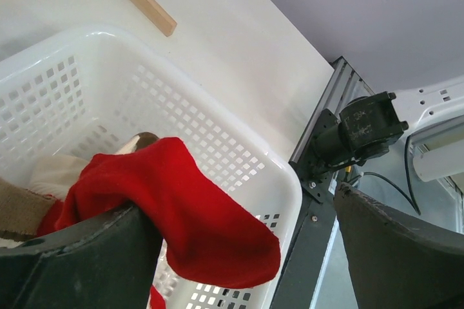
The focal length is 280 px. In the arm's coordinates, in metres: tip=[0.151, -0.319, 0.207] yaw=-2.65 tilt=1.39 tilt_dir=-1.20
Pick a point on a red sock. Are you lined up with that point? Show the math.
Red sock: pixel (185, 219)
Spot straight below the gripper: (152, 241)
Error right in the picture ≈ -0.038 m (measured in the arm's xy plane; from this camera angle, the point appears right of the landing spot)
Error up in the picture ≈ -0.024 m (measured in the arm's xy plane; from this camera angle, the point appears above the landing spot)
Picture right, in the arm's axes = (cos(yaw), sin(yaw)) = (cos(-2.65), sin(-2.65)) = (-0.882, -0.472)
Picture up, in the arm's axes = (-sin(yaw), cos(yaw)) = (0.472, -0.882)
Move = error right * picture right + error up * picture up = -0.038 * (-0.882, -0.472) + (-0.024) * (0.472, -0.882) = (0.022, 0.039) m
Target = tip + move = (0.151, -0.319) + (0.022, 0.039) = (0.173, -0.280) m
Distance to move = sqrt(0.022^2 + 0.039^2) = 0.045 m
Lined up (within 0.02 m)? 0.045 >= 0.02, so no
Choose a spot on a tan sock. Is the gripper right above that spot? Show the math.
Tan sock: pixel (6, 206)
Spot straight below the gripper: (152, 241)
Error right in the picture ≈ -0.118 m
Error up in the picture ≈ 0.003 m
Picture right, in the arm's axes = (cos(yaw), sin(yaw)) = (cos(-2.65), sin(-2.65)) = (-0.882, -0.472)
Picture up, in the arm's axes = (-sin(yaw), cos(yaw)) = (0.472, -0.882)
Move = error right * picture right + error up * picture up = -0.118 * (-0.882, -0.472) + 0.003 * (0.472, -0.882) = (0.105, 0.053) m
Target = tip + move = (0.151, -0.319) + (0.105, 0.053) = (0.256, -0.266) m
Distance to move = sqrt(0.105^2 + 0.053^2) = 0.118 m
Lined up (within 0.02 m)? 0.118 >= 0.02, so no
